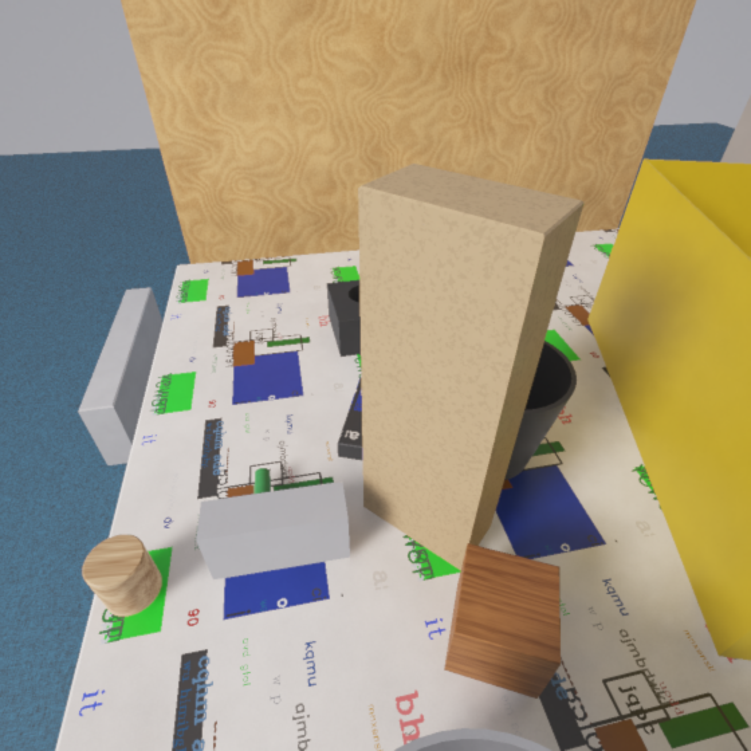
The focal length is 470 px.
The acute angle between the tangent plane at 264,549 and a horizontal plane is 90°.
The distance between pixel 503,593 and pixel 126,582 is 0.182 m.
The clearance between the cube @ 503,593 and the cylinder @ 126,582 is 0.156 m.
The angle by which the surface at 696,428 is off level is 90°.
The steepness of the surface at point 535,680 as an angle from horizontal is 90°.
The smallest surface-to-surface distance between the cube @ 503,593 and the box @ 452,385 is 0.009 m.
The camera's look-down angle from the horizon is 40°.
